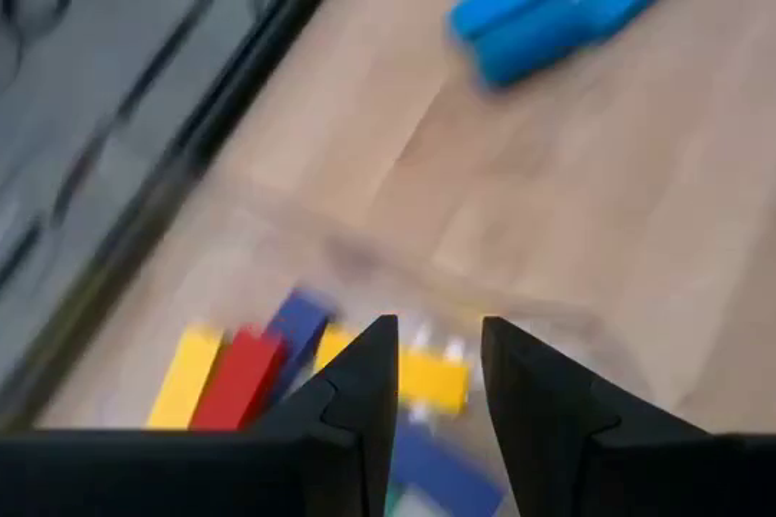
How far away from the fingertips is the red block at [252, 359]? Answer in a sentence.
Measured from the fingertips, the red block at [252, 359] is 14.1 centimeters away.

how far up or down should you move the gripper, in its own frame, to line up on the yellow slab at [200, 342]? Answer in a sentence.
In the gripper's own frame, the vertical correction needed to align with the yellow slab at [200, 342] is 6.9 centimeters down.

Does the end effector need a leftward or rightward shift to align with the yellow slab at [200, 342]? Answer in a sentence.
To reach the yellow slab at [200, 342], the hand has to go left.

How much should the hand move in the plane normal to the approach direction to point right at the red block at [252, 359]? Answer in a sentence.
To center the red block at [252, 359] on the tool axis, the gripper moves 8.0 centimeters left and 6.4 centimeters down.

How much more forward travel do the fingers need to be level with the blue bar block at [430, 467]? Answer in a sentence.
For the fingertips to be even with the blue bar block at [430, 467], the arm must advance 6.6 centimeters.

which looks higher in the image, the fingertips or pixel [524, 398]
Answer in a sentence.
The fingertips are higher in the image.

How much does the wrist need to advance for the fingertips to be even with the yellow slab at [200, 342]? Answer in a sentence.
The remaining forward travel before the fingers are even with the yellow slab at [200, 342] is 12.0 centimeters.

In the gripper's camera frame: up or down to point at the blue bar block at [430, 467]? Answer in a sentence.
In the camera picture, the vertical way to aim at the blue bar block at [430, 467] is down.

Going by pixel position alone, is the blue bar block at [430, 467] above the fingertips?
No.

